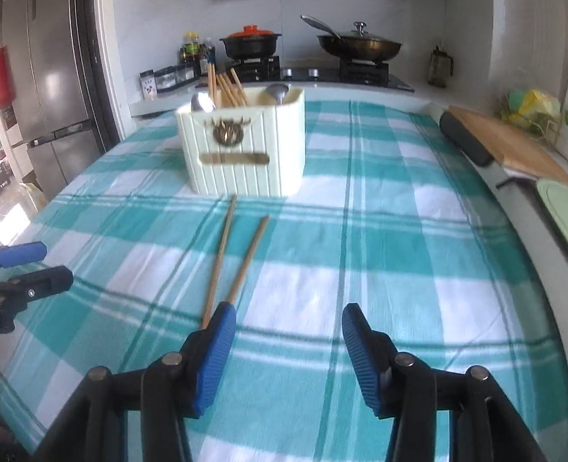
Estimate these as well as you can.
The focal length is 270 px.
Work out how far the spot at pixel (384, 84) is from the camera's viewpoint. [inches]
about 29.2 inches
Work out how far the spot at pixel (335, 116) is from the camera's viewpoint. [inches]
about 24.1 inches
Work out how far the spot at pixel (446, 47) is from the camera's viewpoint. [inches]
about 31.7 inches
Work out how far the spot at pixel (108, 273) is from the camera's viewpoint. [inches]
about 10.2 inches
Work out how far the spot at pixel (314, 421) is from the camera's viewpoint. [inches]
about 5.8 inches
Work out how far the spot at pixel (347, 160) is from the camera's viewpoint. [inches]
about 16.7 inches
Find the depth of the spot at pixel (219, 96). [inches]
about 14.8 inches
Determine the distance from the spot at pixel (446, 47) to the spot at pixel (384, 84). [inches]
about 20.5 inches
